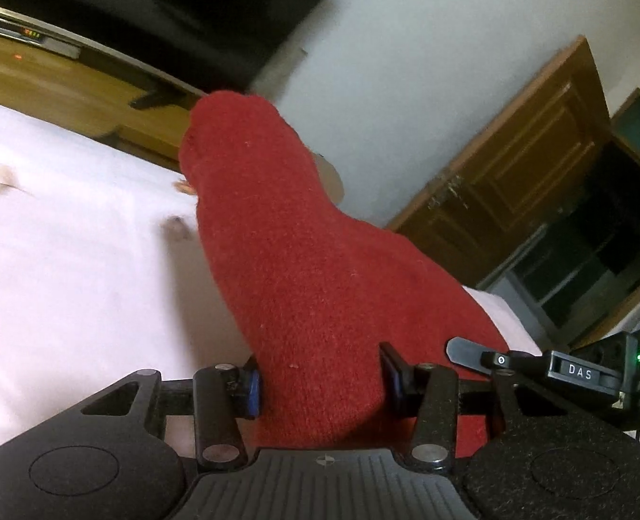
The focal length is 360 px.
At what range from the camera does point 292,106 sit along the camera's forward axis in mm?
1106

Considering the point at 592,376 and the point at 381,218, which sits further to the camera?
the point at 381,218

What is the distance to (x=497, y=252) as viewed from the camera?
1943mm

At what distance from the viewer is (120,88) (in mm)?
600

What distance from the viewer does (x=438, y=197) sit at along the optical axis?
1477mm

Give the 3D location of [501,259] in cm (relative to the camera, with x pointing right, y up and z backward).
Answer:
(113.0, 0.5, -202.0)

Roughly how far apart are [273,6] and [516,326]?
1.131m

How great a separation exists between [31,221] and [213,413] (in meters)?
0.224

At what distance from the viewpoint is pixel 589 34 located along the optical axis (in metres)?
1.107

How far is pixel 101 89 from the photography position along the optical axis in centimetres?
55.6

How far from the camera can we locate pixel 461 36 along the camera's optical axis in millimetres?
1047

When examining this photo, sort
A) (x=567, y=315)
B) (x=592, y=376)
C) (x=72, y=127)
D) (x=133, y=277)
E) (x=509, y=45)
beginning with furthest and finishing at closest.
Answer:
1. (x=567, y=315)
2. (x=509, y=45)
3. (x=72, y=127)
4. (x=133, y=277)
5. (x=592, y=376)

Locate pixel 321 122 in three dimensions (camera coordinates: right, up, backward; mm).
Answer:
(3, 482, -1183)

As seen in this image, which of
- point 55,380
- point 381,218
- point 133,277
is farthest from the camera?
point 381,218

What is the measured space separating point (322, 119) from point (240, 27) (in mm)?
568

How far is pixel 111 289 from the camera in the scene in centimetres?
21.4

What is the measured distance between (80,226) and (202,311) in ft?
0.392

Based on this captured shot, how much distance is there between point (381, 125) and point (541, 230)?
2895 mm

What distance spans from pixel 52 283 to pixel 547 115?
1755 mm

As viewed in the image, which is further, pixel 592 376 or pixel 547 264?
pixel 547 264

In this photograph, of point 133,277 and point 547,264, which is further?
point 547,264

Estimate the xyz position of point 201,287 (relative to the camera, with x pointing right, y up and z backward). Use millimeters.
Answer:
(-98, -22, -283)

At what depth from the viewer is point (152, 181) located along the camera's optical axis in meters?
0.335
